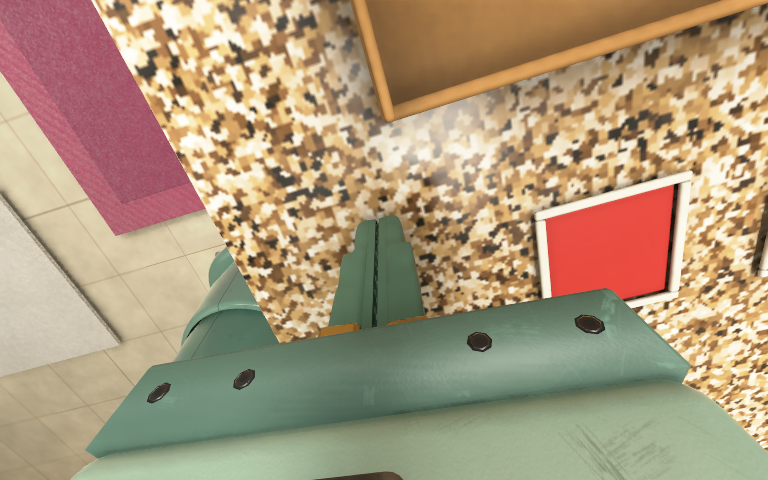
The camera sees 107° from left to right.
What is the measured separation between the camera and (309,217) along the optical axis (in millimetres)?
151

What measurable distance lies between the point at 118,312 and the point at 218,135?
1.572 metres

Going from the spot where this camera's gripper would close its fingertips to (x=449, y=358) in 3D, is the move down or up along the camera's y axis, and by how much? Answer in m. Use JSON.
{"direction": "down", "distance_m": 0.026}

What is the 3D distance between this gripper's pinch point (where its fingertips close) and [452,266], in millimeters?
45

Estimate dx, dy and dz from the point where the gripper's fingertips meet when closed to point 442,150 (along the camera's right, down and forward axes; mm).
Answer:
(29, -40, -14)

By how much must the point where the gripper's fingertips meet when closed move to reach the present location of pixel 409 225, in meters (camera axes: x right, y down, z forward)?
(0.015, -0.005, 0.001)

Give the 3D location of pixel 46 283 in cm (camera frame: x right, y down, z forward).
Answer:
(-134.3, 17.3, 114.6)

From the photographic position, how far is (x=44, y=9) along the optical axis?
0.811 meters

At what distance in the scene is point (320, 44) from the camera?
0.400 ft

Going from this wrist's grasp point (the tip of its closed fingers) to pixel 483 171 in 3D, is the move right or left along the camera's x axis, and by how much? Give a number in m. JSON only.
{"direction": "right", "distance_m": 0.051}

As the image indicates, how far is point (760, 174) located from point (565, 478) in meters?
0.210

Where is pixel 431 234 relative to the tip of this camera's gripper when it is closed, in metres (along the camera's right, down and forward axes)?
(0.027, 0.000, 0.003)

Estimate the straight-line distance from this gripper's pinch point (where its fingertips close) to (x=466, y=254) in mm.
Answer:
49

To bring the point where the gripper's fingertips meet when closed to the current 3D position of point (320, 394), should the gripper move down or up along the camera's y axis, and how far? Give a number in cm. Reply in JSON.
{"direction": "down", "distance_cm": 3.3}

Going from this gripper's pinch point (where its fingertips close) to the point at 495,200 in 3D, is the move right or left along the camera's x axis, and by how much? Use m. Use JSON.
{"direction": "right", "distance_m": 0.059}

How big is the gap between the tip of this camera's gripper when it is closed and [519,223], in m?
0.074

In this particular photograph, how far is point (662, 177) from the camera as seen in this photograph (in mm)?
141

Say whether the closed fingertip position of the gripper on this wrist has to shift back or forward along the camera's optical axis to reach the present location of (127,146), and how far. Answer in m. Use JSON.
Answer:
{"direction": "forward", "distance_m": 0.800}

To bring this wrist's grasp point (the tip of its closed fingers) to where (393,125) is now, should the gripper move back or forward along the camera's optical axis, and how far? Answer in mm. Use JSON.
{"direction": "back", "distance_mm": 18}

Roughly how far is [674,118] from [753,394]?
223mm
